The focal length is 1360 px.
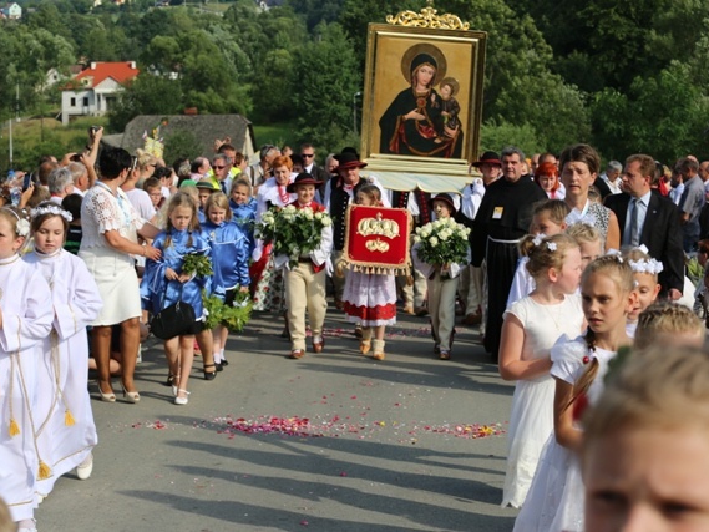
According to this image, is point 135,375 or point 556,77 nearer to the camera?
point 135,375

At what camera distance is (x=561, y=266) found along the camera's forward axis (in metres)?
7.67

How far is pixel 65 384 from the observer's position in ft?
30.2

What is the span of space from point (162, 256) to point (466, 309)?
645 centimetres

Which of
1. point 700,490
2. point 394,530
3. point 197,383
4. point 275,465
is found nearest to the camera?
point 700,490

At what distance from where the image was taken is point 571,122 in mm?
60254

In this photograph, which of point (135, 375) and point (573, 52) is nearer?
point (135, 375)

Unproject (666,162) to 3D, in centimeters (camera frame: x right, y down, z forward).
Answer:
(1092, -363, 4779)

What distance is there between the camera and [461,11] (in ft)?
219

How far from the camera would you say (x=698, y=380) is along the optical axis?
1.46 meters

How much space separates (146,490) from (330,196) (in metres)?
8.27

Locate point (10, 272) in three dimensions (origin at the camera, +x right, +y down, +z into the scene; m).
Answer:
(-2.05, 0.04, 8.11)

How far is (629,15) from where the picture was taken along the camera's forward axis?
6794 cm

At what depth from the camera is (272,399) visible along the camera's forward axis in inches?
486

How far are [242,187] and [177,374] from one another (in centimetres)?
369

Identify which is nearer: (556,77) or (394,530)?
(394,530)

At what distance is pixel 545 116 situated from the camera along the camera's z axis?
61.2 meters

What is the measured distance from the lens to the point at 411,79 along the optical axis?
20157mm

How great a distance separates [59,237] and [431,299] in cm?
623

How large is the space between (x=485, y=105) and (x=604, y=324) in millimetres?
62628

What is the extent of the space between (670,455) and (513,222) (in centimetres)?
1268

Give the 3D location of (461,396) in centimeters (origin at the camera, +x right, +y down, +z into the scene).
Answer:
(98, 120, 1252)

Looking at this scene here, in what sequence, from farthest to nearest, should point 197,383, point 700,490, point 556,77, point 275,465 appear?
1. point 556,77
2. point 197,383
3. point 275,465
4. point 700,490
